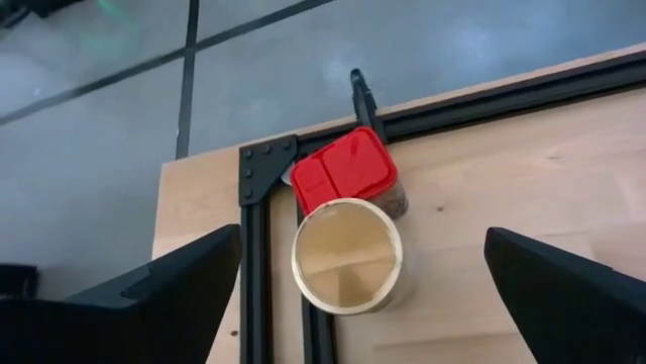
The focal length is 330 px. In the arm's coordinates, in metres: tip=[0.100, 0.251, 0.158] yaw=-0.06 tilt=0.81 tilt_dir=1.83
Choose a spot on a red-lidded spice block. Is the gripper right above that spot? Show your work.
Red-lidded spice block: at (348, 170)
Going straight down, the gripper lands at: (383, 268)
Gap right in the picture ≈ -0.021 m
Gap up in the picture ≈ 0.066 m
Picture right, in the arm's axes = (cos(yaw), sin(yaw)) = (cos(-0.06), sin(-0.06)) = (0.998, -0.060)
Picture up, in the arm's axes = (-sin(yaw), cos(yaw)) = (0.060, 0.998)
Move = gap right · picture right + gap up · picture up = -0.021 · (0.998, -0.060) + 0.066 · (0.060, 0.998) = (-0.017, 0.067) m
Target = tip + move = (0.100, 0.251) + (-0.017, 0.067) = (0.083, 0.318) m
Length of the move = √((-0.017)² + 0.067²) = 0.069 m
Lined up (within 0.02 m)? 0.069 ≥ 0.02, so no
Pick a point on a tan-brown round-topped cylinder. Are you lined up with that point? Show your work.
Tan-brown round-topped cylinder: at (346, 249)
Going straight down, the gripper lands at: (383, 268)
Gap right in the picture ≈ -0.018 m
Gap up in the picture ≈ 0.010 m
Picture right, in the arm's axes = (cos(yaw), sin(yaw)) = (cos(-0.06), sin(-0.06)) = (0.998, -0.060)
Picture up, in the arm's axes = (-sin(yaw), cos(yaw)) = (0.060, 0.998)
Move = gap right · picture right + gap up · picture up = -0.018 · (0.998, -0.060) + 0.010 · (0.060, 0.998) = (-0.017, 0.011) m
Target = tip + move = (0.100, 0.251) + (-0.017, 0.011) = (0.083, 0.262) m
Length of the move = √((-0.017)² + 0.011²) = 0.02025 m
Lined up (within 0.02 m)? 0.02025 ≥ 0.02, so no
